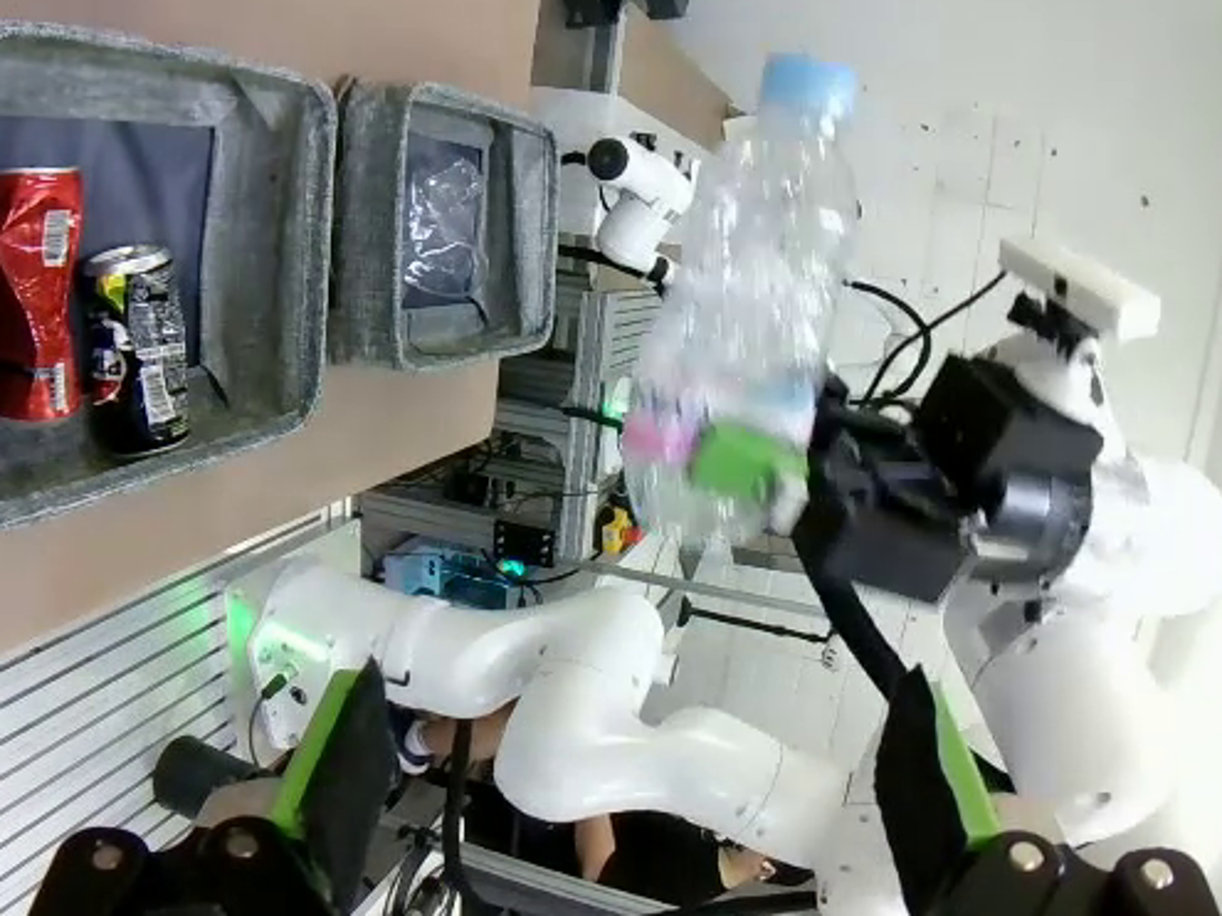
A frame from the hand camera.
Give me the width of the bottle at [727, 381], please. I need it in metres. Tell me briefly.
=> From the image, the width of the bottle at [727, 381] is estimated at 0.053 m.
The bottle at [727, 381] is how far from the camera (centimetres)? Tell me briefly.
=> From the viewpoint of this photo, the bottle at [727, 381] is 28.5 cm away.
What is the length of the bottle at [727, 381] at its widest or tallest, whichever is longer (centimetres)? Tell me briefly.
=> The length of the bottle at [727, 381] is about 16.6 cm.
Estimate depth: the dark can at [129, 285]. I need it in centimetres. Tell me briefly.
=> Seen from the camera, the dark can at [129, 285] lies at a depth of 42.5 cm.
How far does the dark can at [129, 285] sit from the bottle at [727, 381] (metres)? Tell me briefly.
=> distance from the bottle at [727, 381] to the dark can at [129, 285] is roughly 0.328 m
